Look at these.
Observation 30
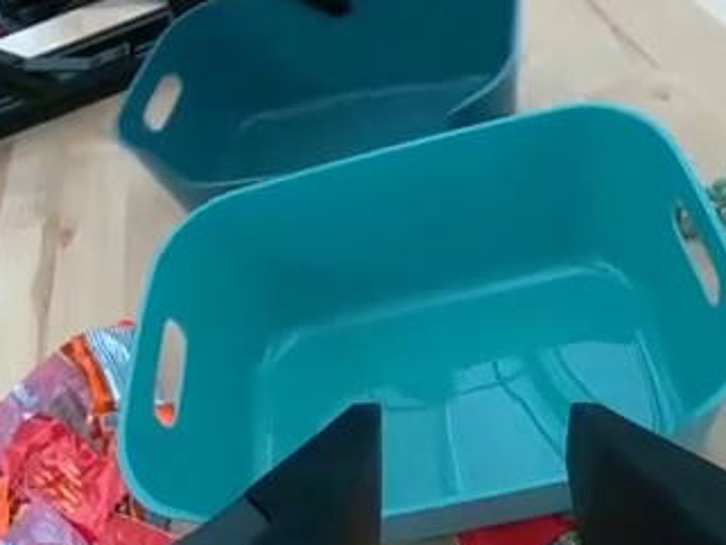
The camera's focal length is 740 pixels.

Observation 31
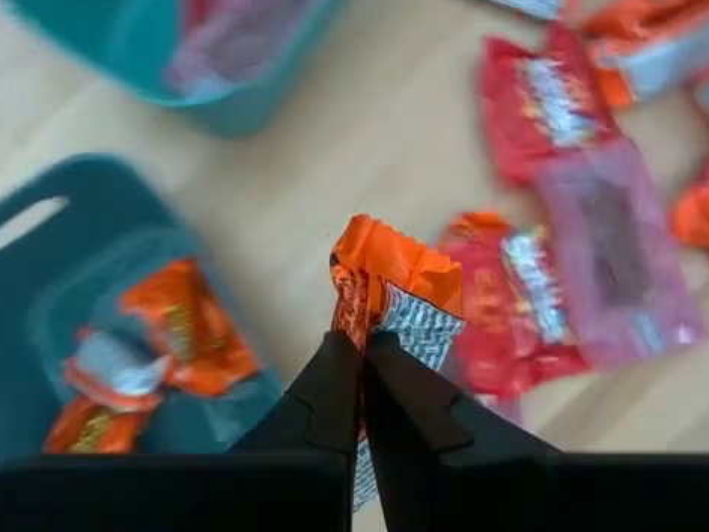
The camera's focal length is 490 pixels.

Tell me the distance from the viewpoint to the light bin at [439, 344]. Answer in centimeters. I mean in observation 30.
It's about 32.4 cm away.
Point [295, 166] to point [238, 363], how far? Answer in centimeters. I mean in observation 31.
Just about 11.7 cm.
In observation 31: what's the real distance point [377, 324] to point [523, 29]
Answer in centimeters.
Roughly 25.1 cm in a straight line.
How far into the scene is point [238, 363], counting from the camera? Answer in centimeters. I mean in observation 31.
It's about 24.5 cm away.
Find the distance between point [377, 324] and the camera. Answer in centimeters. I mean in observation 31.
The depth is 10.2 cm.
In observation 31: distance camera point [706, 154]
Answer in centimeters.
27.4 cm, roughly.
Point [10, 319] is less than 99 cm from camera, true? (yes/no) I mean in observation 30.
Yes
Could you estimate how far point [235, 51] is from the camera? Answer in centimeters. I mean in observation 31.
Approximately 27.6 cm.
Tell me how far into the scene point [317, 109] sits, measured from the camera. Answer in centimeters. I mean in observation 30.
Roughly 47.5 cm.
